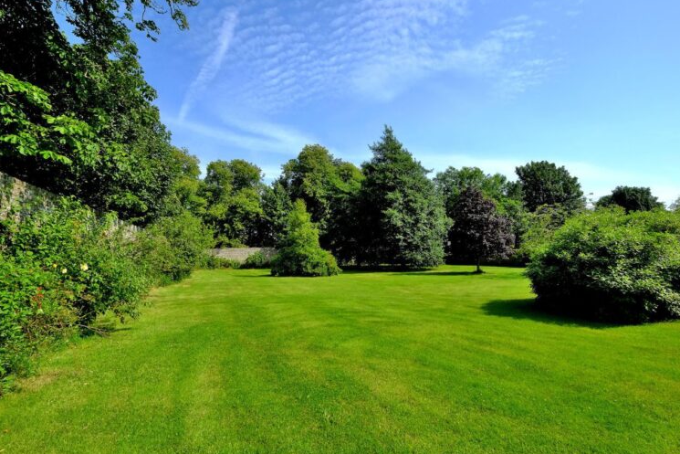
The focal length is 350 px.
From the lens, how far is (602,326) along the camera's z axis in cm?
827

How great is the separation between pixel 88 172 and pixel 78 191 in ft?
5.72

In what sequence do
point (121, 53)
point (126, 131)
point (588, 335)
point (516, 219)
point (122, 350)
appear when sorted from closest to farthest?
1. point (122, 350)
2. point (588, 335)
3. point (121, 53)
4. point (126, 131)
5. point (516, 219)

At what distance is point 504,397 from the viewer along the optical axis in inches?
167

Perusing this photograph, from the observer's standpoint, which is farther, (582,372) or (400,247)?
(400,247)

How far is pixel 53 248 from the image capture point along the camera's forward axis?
17.9 ft

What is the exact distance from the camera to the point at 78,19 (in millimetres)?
9237

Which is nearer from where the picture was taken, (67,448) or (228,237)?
(67,448)

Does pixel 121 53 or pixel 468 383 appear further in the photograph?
pixel 121 53

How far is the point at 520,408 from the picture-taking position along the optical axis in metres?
3.96

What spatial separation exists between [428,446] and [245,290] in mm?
13851

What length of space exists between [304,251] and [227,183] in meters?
33.9

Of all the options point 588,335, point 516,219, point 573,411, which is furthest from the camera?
point 516,219

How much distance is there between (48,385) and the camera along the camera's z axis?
4.28 metres

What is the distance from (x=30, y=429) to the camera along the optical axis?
327 cm

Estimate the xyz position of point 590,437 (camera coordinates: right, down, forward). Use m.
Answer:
(2.40, 2.03, 3.42)

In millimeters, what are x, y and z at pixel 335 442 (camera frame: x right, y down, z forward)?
(-48, 2006, 3211)

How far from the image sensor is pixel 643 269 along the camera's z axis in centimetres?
879

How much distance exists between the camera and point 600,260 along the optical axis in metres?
9.03

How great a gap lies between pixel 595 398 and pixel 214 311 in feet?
29.0

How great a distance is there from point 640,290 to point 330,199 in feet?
118

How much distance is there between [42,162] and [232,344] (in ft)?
27.0

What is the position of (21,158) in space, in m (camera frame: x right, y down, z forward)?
(-8.47, -1.81, 9.02)
